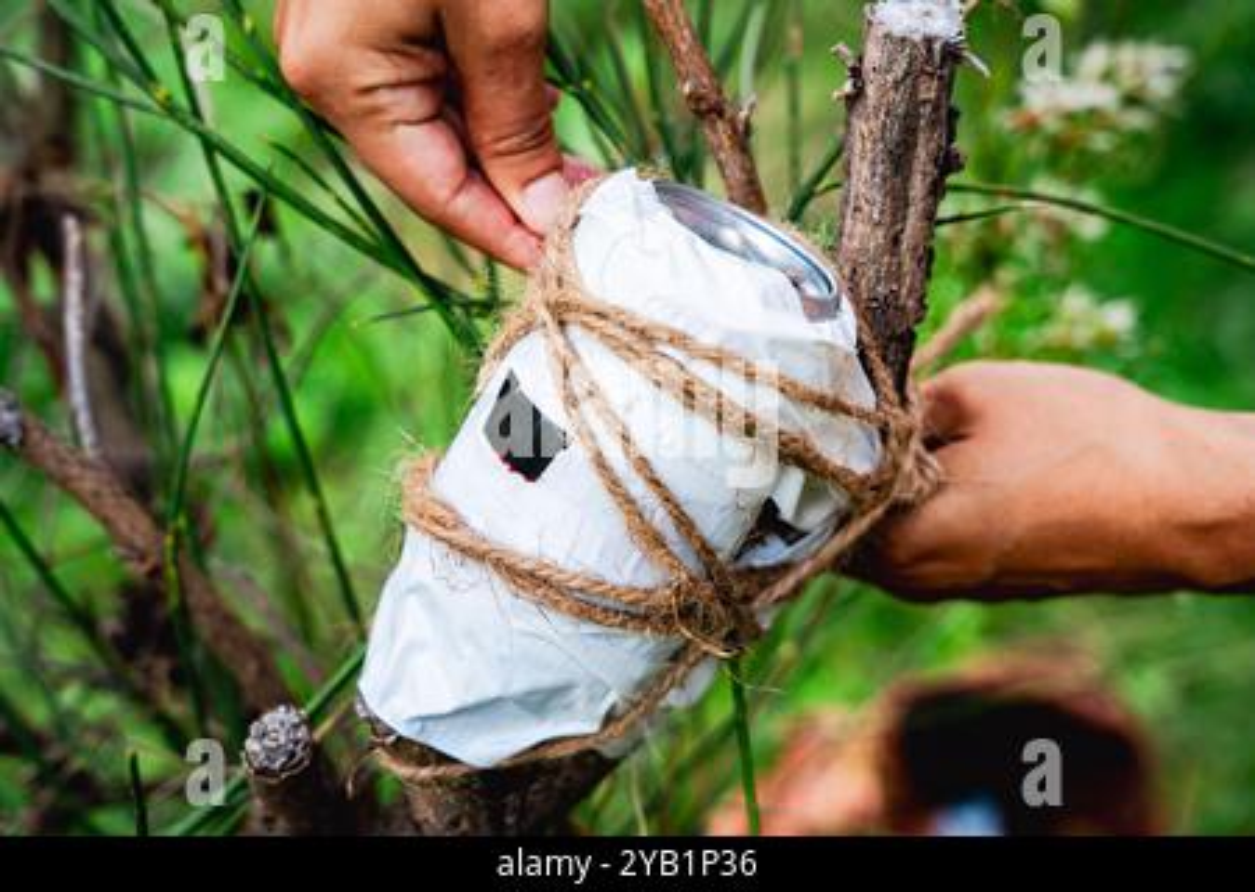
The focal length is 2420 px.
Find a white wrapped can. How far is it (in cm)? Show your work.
Position in the image: (561, 505)
Opposite edges: (422, 740), (790, 243)
Span in the image = √((790 - 422)² + (740 - 243)²) = 618 px
Actual span ≈ 12.6 cm
Distance from the camera = focal length × actual span / span in the image = 2420 × 12.6 / 618 = 49.3 cm
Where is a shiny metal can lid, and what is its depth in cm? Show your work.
Position in the image: (757, 243)
Opposite edges: (656, 182), (840, 299)
Span in the image = √((840 - 656)² + (299 - 182)²) = 218 px
Actual span ≈ 4.5 cm
Distance from the camera = focal length × actual span / span in the image = 2420 × 4.5 / 218 = 50.0 cm
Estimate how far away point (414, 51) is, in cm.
53.4
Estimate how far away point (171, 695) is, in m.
0.694
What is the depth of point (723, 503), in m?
0.487
